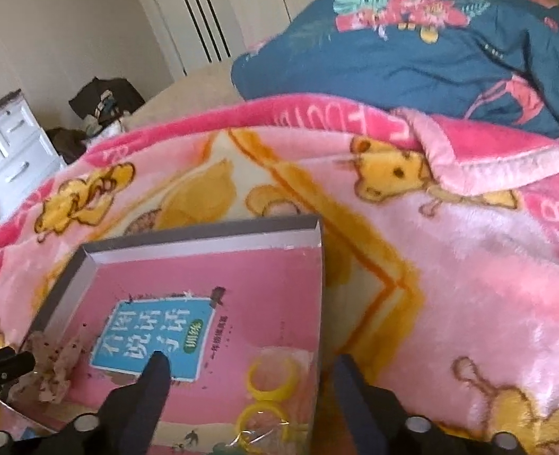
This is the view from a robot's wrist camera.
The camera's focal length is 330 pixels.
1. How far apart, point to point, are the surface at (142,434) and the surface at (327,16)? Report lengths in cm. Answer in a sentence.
The distance is about 64.4 centimetres.
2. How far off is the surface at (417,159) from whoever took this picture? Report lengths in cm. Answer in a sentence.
It's about 37.5 centimetres away.
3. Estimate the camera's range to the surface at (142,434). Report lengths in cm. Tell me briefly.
Roughly 7.3 centimetres.
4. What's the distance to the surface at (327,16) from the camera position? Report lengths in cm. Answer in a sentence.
The camera is 51.0 centimetres from the surface at (327,16).
